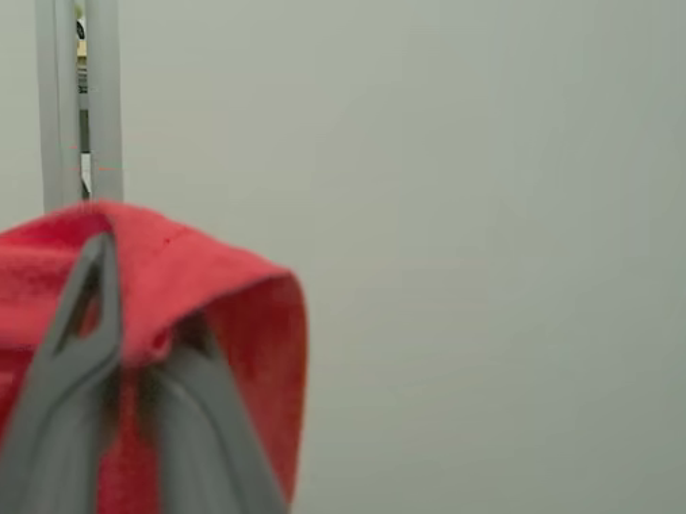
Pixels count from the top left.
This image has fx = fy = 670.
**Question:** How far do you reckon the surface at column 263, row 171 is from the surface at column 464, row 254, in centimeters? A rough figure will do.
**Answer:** Roughly 19 centimeters in a straight line.

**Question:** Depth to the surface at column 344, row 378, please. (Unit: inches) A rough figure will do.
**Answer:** Depth: 26 inches.

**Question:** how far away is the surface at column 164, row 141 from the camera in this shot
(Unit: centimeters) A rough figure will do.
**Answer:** Somewhere near 59 centimeters.

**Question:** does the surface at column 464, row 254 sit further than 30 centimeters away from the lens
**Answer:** yes

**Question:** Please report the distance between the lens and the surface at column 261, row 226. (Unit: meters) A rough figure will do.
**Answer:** 0.62 meters from the camera.

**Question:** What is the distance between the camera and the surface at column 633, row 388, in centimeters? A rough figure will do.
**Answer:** Somewhere near 71 centimeters.

